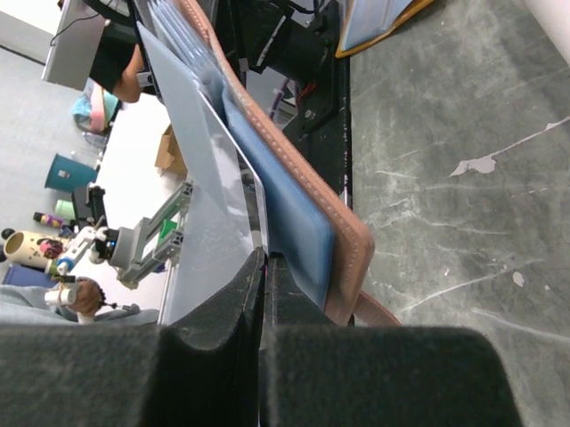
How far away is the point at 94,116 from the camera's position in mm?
2858

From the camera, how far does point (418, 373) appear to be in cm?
3.1

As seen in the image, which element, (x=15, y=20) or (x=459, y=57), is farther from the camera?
(x=15, y=20)

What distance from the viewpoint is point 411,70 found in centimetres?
35.1

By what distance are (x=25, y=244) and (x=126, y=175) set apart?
0.799 metres

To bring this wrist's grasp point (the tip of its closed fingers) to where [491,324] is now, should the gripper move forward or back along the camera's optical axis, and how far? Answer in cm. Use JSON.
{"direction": "forward", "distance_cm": 7.2}

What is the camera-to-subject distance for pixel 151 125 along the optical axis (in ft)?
9.817

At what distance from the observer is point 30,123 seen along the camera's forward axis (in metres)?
2.713

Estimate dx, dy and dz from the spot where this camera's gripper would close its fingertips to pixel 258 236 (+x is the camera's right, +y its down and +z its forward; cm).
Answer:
(-0.3, -1.0, -1.1)

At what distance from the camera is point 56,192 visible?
2621 mm

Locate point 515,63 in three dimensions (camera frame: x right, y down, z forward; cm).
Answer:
(15.6, -10.2, 26.0)

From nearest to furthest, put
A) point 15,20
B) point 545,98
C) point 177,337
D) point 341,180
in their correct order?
point 177,337
point 545,98
point 341,180
point 15,20

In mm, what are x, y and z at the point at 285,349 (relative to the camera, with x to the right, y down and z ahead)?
(0, 11, 32)

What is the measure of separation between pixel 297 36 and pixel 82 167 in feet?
8.577

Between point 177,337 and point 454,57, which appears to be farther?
point 454,57

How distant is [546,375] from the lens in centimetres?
19.1

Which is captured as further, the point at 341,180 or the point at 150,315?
the point at 150,315

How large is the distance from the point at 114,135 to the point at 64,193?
1.786 feet

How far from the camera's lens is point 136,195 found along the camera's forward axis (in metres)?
2.726

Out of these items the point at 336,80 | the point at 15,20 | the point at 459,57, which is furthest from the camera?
the point at 15,20

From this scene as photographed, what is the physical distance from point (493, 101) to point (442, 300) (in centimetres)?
14.1

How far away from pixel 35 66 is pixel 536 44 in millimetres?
3510

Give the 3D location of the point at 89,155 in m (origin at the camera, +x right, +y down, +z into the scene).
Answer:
(-1.454, -0.434, 2.846)

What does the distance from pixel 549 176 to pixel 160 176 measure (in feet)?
9.421

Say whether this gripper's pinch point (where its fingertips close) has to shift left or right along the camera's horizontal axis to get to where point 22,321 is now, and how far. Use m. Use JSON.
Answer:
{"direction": "left", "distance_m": 0.619}

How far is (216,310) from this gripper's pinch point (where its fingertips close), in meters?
0.062

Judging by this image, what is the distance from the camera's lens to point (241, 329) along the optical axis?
74 mm
